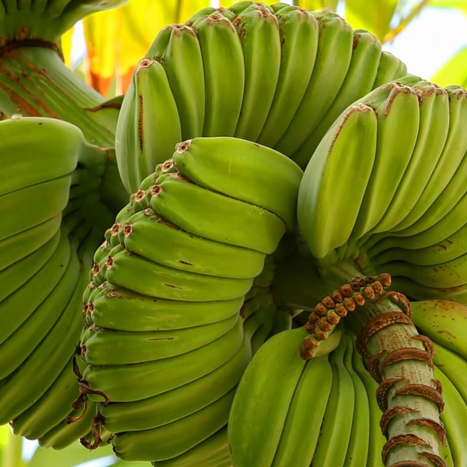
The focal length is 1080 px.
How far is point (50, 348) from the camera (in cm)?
134.4
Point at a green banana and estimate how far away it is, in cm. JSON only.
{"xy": [167, 367], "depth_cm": 112.5}
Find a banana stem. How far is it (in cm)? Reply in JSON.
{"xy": [401, 382], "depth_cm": 105.4}
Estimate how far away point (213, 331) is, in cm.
115.1
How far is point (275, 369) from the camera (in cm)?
114.7
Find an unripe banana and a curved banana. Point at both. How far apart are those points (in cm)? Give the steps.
Unripe banana: pixel (242, 173), depth ≈ 113.6 cm
Curved banana: pixel (152, 310), depth ≈ 110.1 cm
Gap across the image ≈ 16.8 cm
Depth gap = 113.6 - 110.1 = 3.5 cm
Total distance = √(gap across the image² + depth gap²) = √(16.8² + 3.5²) = 17.2 cm
